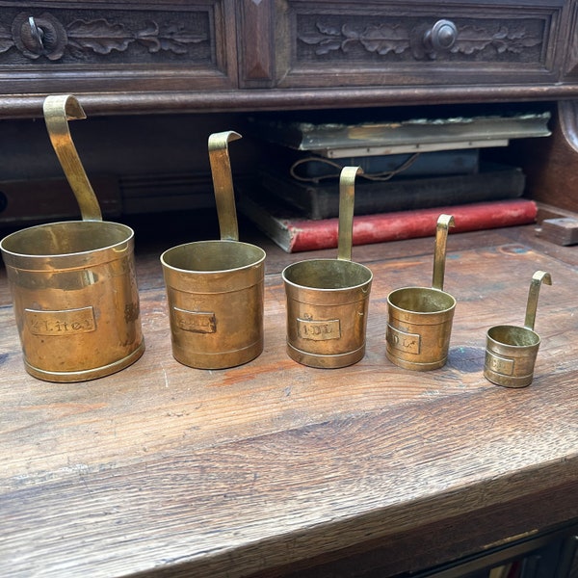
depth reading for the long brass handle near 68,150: 58.2 cm
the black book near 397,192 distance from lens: 83.2 cm
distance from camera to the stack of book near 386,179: 83.1 cm
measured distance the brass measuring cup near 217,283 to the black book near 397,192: 31.7 cm
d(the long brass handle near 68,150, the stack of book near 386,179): 35.3 cm
